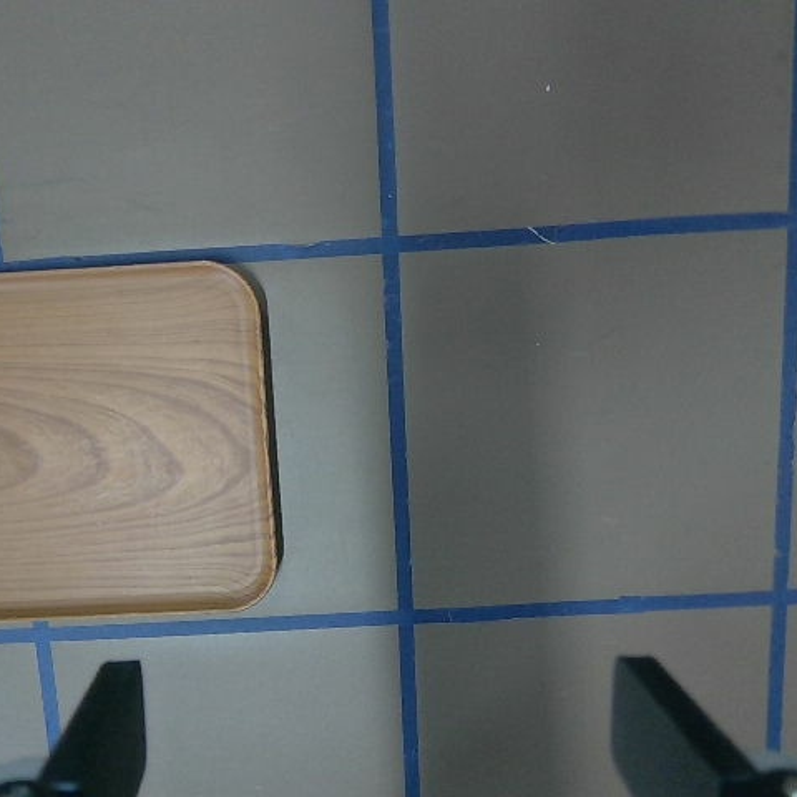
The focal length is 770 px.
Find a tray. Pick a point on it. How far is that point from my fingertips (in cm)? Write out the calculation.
Where the fingertips would meet: pixel (373, 677), depth ≈ 16.0 cm
Tray: pixel (34, 444), depth ≈ 49.3 cm
Ahead = object depth - fingertip depth = 49.3 - 16.0 = 33.3 cm
Right of the fingertips ≈ -19.1 cm
Down from the fingertips ≈ -3.0 cm
Distance = sqrt(ahead^2 + right^2 + down^2) = sqrt(33.3^2 + (-19.1)^2 + (-3.0)^2) = 38.5 cm
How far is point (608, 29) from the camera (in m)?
0.446
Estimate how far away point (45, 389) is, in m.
0.487
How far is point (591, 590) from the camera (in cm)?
50.2
